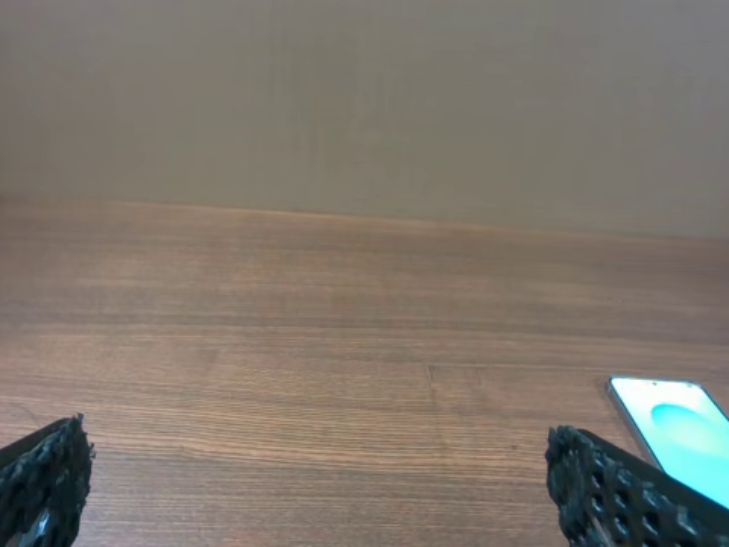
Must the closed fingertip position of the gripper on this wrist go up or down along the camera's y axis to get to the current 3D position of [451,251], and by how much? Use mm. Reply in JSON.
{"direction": "up", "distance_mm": 59}

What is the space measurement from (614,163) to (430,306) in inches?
12.89

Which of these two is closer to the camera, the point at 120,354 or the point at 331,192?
the point at 120,354

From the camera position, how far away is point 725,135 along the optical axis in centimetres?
60.4

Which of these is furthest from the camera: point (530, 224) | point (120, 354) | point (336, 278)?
point (530, 224)

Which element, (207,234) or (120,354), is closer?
(120,354)

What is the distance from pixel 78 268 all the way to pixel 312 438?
1.010 feet

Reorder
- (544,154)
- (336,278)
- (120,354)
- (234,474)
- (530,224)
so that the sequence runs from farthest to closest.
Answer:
(530,224) → (544,154) → (336,278) → (120,354) → (234,474)

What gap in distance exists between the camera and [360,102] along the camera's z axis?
565 millimetres

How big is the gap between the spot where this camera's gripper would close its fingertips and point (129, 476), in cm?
23.6

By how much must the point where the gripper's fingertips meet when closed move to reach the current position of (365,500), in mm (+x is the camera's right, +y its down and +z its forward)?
(8, 95, 185)

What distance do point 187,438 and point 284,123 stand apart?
15.36 inches

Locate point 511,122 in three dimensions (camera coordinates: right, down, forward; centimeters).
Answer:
(16.9, -17.6, 58.4)

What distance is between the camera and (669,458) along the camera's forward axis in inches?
12.75

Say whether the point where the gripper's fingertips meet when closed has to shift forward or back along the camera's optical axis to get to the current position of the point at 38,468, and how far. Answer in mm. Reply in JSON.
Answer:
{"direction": "back", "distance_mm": 20}

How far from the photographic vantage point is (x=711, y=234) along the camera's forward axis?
670 mm

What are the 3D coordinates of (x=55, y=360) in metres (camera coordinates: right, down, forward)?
(-0.230, 0.065, 0.348)

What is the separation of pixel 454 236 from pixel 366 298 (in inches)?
7.34

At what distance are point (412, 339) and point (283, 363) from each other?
0.368 feet

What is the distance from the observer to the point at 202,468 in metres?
0.28

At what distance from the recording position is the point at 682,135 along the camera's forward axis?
0.60 metres

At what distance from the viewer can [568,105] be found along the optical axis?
578 mm

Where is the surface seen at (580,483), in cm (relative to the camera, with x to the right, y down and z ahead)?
(3.9, 3.9, 9.2)

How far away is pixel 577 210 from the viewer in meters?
0.65

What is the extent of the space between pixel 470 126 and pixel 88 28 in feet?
1.44

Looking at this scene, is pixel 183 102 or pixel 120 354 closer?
pixel 120 354

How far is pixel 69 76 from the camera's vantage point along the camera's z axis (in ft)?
1.76
